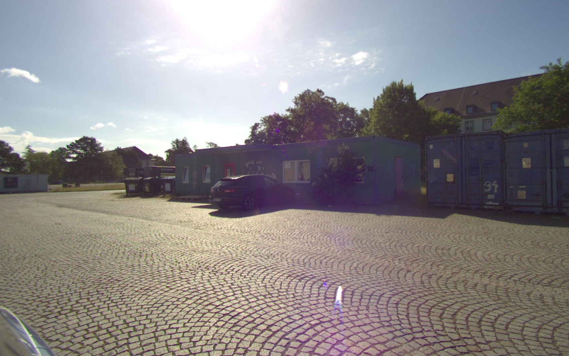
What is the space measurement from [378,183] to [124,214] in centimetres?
1167

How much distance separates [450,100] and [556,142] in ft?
223

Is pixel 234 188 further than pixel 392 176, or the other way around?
pixel 392 176

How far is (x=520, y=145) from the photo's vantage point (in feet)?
34.3

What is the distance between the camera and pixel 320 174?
52.7ft

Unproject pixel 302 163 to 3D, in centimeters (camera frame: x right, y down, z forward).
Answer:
(91, -73, 1690)

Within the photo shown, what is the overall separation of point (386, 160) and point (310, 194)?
3.84 metres

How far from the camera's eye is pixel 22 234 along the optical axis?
9.59 meters

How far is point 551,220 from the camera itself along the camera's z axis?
960 cm

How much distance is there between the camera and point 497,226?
872 cm

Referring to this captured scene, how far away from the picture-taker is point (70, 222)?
12.5 m

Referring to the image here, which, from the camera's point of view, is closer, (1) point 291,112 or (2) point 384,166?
(2) point 384,166

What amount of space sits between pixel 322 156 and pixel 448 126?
40.4 meters

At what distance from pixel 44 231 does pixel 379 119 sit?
1405 inches

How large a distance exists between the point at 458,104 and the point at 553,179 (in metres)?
65.5

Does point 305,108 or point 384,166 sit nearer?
point 384,166

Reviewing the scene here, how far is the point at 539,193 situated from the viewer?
400 inches

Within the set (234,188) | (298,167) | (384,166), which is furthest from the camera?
(298,167)

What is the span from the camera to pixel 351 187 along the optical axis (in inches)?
580

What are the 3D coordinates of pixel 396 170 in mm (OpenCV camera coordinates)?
(5486, -373, 15944)

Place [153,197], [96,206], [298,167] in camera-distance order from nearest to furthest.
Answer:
[298,167], [96,206], [153,197]

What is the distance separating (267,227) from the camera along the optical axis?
32.9 ft

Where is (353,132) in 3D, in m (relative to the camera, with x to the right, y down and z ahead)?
(15.21, -9.80, 72.31)
